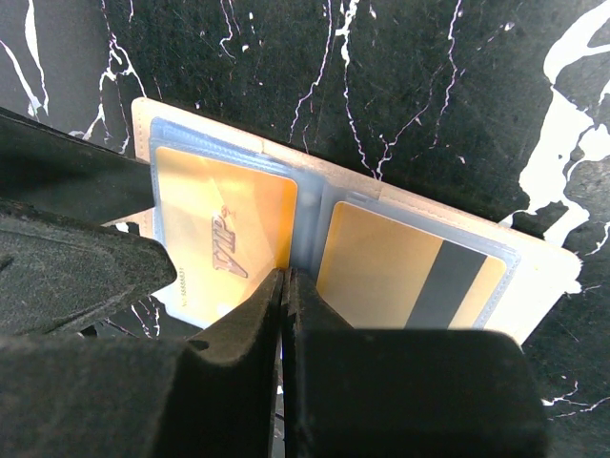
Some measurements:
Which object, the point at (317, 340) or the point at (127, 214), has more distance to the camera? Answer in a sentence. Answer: The point at (127, 214), it's more distant.
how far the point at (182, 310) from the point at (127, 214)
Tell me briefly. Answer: Estimated: 58 mm.
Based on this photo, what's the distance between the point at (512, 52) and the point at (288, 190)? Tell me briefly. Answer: Around 75 mm.
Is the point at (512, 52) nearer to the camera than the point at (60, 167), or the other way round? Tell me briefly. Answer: Closer: the point at (512, 52)
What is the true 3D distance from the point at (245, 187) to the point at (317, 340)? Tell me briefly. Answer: Estimated: 102 mm.
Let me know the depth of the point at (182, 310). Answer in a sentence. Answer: It's about 184 mm away.
